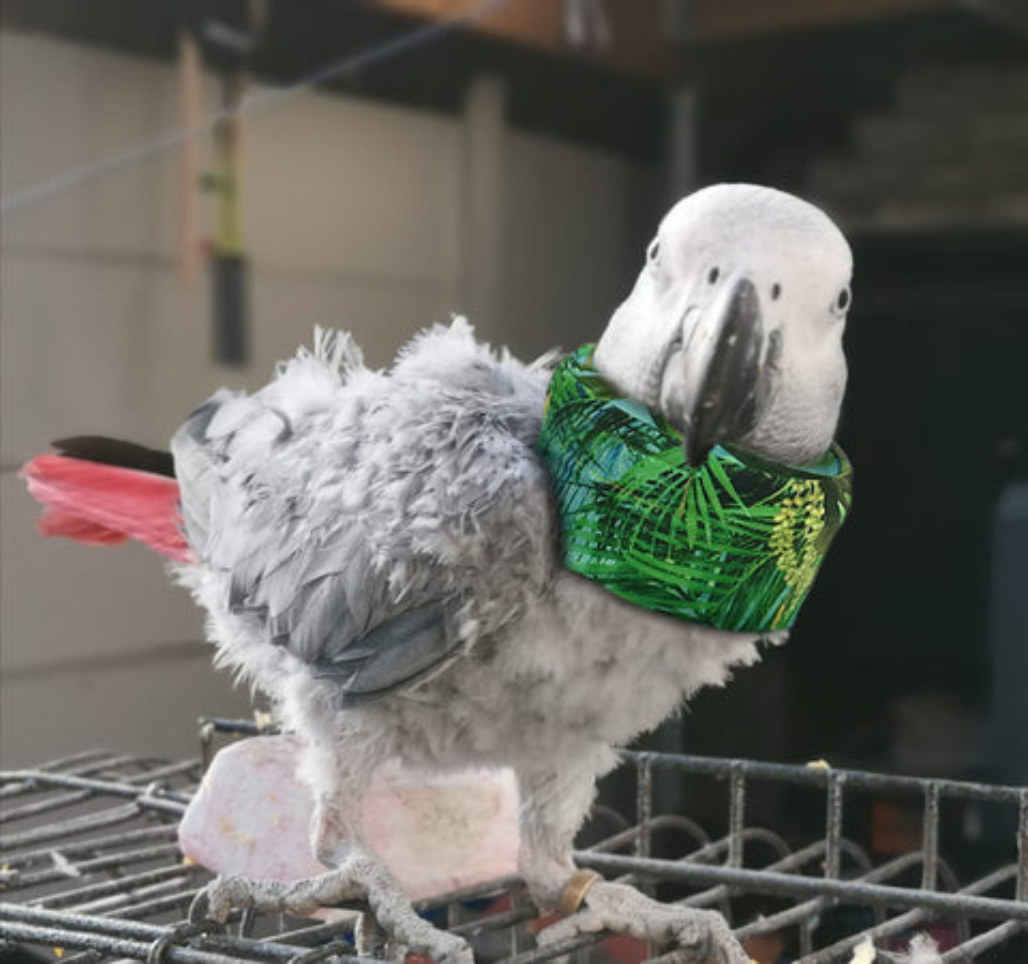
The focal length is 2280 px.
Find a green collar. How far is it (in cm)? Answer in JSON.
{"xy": [684, 510], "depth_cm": 62.2}
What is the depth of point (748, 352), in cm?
59.1
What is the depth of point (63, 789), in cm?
83.1
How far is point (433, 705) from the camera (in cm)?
69.5
